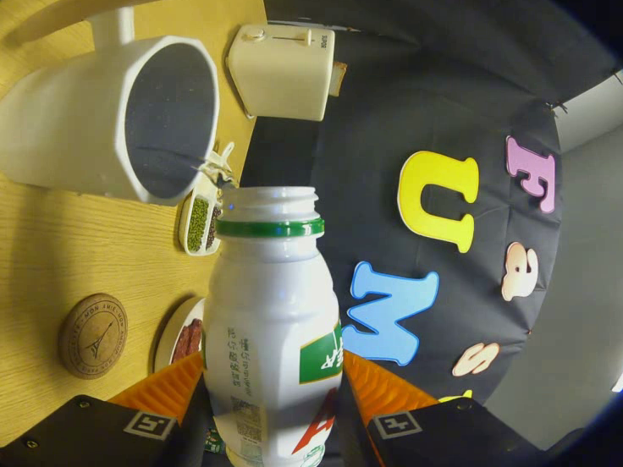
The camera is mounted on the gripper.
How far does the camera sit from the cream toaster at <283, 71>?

13 inches, roughly.

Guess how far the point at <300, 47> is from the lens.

It's about 11 inches away.

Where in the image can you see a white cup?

<101, 124>

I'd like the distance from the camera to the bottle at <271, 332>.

The bottle at <271, 332> sits about 3 inches away.

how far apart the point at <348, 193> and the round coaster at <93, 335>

Close to 25 inches.

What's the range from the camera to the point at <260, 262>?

It's about 3 inches away.

